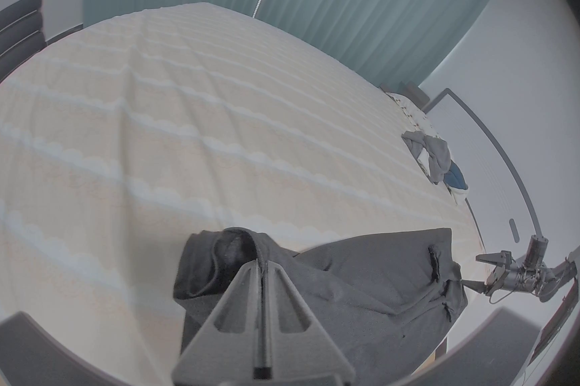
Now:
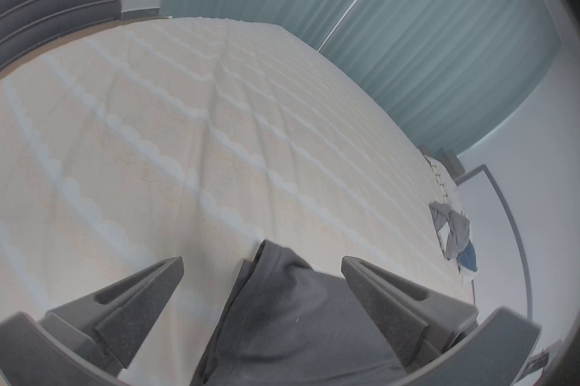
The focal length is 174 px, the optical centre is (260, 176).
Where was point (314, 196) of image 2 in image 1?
[263, 150]
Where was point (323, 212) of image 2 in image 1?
[279, 164]
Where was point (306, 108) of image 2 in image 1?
[241, 68]
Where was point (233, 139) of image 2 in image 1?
[158, 118]
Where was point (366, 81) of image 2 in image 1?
[309, 34]
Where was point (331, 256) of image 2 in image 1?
[300, 208]
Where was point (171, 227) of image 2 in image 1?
[106, 226]
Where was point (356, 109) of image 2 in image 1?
[301, 61]
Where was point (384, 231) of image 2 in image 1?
[357, 169]
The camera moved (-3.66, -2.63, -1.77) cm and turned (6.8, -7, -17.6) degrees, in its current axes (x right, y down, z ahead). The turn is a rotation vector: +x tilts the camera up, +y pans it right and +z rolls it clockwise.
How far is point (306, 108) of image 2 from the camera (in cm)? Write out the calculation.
In image 1: (241, 68)
Lens distortion: too large to triangulate
Estimated depth ≈ 34.8 cm
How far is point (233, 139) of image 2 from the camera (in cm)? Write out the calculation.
In image 1: (158, 118)
Lens distortion: too large to triangulate
Estimated depth ≈ 20.6 cm
